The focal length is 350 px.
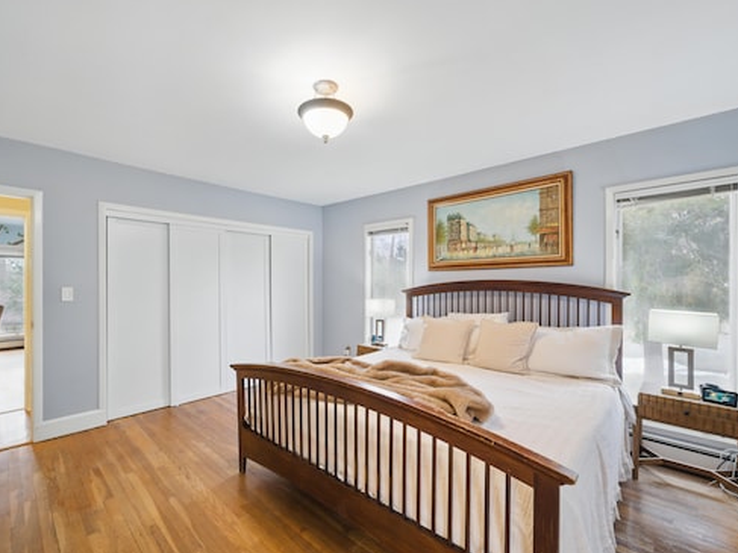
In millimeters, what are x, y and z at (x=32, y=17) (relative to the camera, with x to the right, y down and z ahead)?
(-1555, -1192, 1545)

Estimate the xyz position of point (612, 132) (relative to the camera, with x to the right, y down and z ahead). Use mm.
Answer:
(1933, -1151, 2976)

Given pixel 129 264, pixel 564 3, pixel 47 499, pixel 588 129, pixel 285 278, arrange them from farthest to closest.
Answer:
1. pixel 285 278
2. pixel 129 264
3. pixel 588 129
4. pixel 47 499
5. pixel 564 3

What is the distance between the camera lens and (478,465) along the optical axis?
56.2 inches

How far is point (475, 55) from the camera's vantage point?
194 cm

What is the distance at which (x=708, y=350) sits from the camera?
2.75 m

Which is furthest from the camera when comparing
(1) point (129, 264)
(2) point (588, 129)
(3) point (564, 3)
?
(1) point (129, 264)

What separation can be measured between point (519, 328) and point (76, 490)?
3.40 m

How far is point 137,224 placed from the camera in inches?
141

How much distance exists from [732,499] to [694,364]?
0.87 meters

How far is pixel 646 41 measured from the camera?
1886 mm

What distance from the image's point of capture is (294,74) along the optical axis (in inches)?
81.2

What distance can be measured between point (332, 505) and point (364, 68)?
242 cm

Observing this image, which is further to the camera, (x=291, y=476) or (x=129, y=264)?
(x=129, y=264)

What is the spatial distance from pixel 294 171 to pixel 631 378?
3641mm

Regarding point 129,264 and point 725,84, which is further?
point 129,264

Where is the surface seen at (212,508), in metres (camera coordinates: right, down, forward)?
(-0.95, 1.40, 2.06)

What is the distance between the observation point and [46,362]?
2915 mm

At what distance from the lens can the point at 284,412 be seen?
226cm

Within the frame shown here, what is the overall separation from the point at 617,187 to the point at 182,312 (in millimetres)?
4419

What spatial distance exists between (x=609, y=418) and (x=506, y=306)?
1604 millimetres

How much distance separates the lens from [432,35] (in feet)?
5.82

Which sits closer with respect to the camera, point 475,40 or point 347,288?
point 475,40
